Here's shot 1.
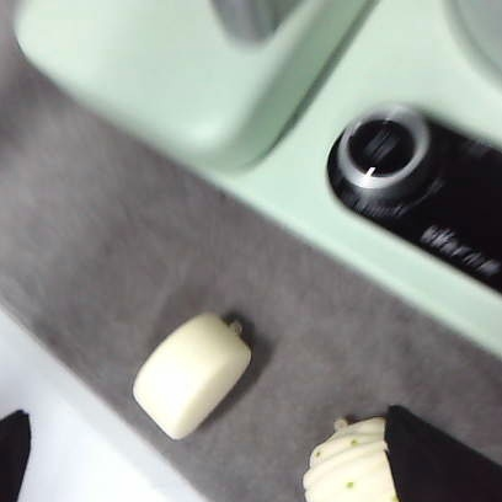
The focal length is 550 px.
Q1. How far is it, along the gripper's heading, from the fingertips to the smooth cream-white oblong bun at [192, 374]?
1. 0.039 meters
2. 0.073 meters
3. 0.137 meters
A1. 3.

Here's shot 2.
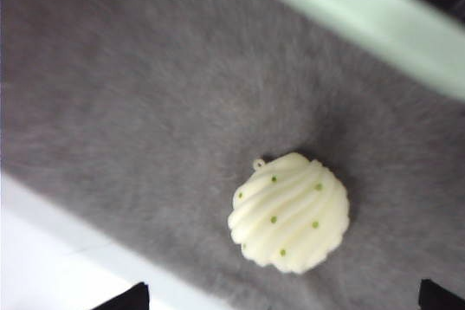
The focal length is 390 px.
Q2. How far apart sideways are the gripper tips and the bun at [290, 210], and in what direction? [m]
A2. Right 0.002 meters.

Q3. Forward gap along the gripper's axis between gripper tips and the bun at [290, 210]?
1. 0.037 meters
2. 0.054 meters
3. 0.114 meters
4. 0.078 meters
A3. 2.

